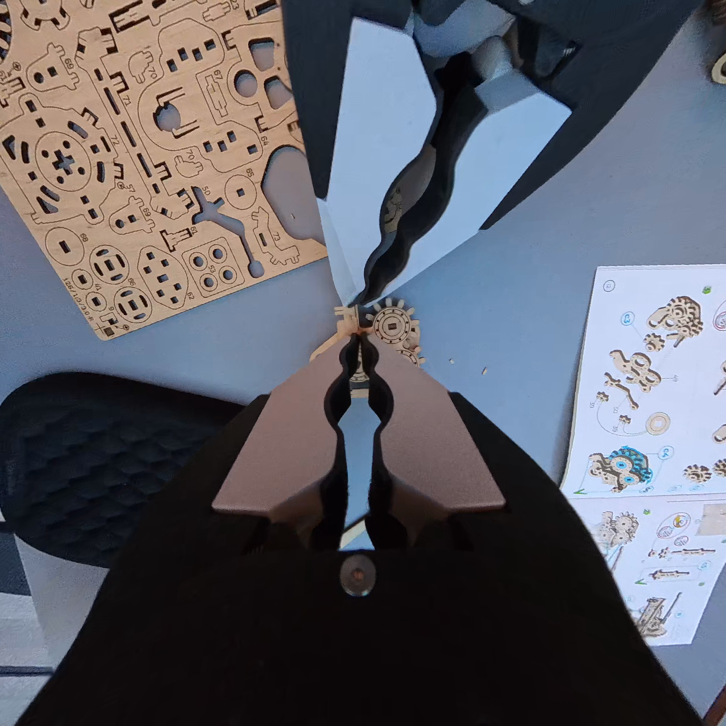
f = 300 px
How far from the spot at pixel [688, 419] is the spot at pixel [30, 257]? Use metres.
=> 0.385 m
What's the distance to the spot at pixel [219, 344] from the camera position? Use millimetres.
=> 172 mm
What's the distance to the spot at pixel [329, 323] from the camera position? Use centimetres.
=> 17.1 cm
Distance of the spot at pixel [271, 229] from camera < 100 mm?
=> no
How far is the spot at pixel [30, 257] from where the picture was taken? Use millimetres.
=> 156 mm
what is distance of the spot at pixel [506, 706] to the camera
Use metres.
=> 0.038 m
